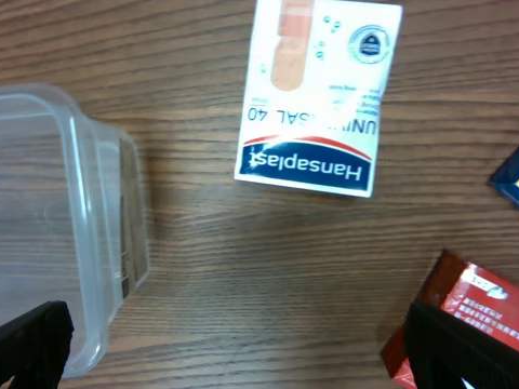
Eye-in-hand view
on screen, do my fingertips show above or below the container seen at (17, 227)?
The fingertips appear below the container seen at (17, 227) in the frame.
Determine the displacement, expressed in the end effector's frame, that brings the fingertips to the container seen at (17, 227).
Move the gripper 6.5 in to the left, 2.5 in down and 6.2 in forward.
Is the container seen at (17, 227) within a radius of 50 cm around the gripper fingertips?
yes
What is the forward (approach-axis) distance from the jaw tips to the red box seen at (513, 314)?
Close to 3.3 in.
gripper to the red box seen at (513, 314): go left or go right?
My answer: right.
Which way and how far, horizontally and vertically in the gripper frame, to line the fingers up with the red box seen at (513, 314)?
Aligning the claw with the red box seen at (513, 314) in the gripper's frame takes 6.4 in to the right and 3.1 in down.
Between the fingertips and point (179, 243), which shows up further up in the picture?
Point (179, 243) is further up in the picture.
